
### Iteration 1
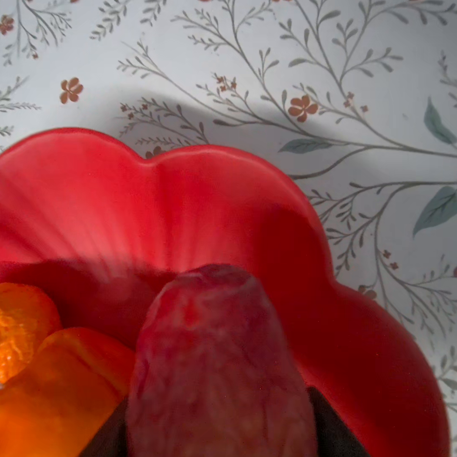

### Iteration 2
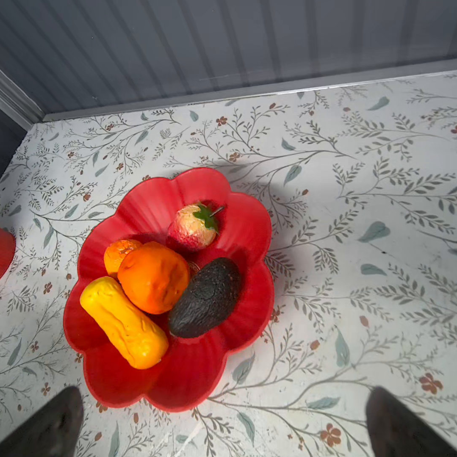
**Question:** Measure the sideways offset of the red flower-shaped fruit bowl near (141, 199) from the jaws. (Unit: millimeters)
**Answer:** 107 mm left

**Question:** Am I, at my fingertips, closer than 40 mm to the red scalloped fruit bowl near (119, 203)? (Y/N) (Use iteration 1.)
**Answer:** N

